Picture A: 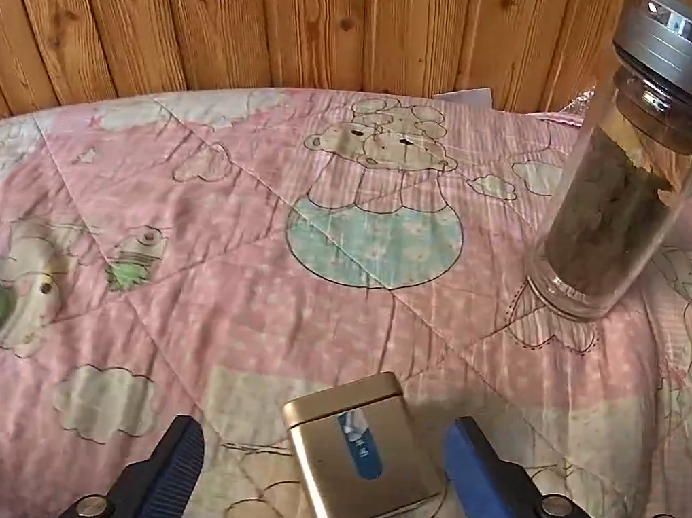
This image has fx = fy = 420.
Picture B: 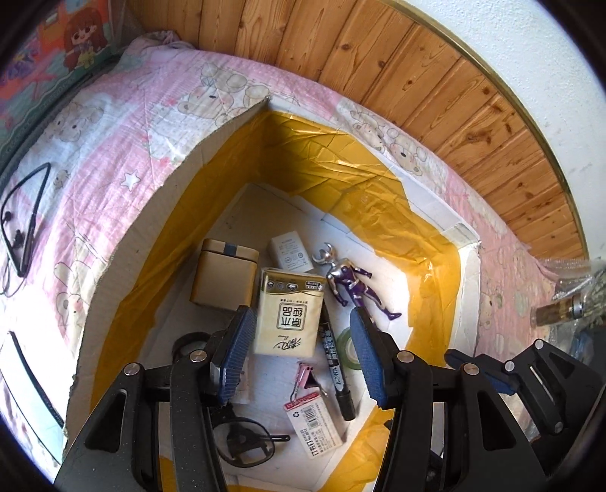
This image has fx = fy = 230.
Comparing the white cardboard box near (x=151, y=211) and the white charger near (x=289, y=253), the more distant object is the white charger.
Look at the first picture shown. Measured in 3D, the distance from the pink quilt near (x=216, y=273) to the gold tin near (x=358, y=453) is 146 millimeters.
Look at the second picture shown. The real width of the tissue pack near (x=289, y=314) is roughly 50 millimeters.
